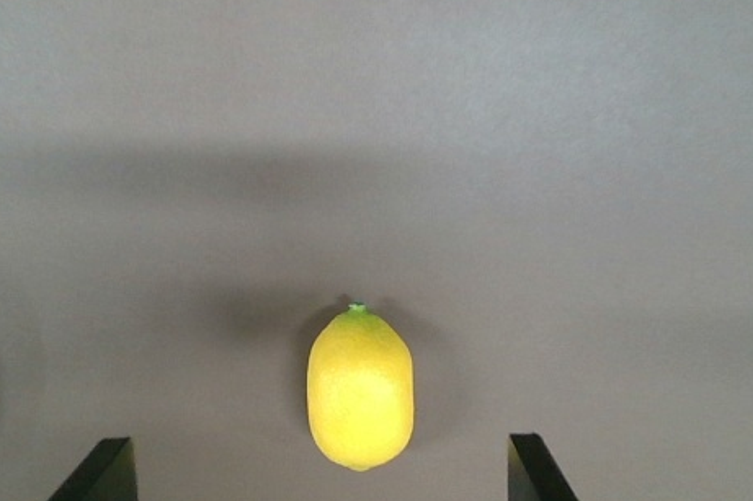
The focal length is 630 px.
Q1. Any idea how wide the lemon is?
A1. Approximately 5.7 centimetres

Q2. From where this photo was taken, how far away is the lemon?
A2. Approximately 32.4 centimetres

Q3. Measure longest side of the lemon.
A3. Approximately 8.8 centimetres

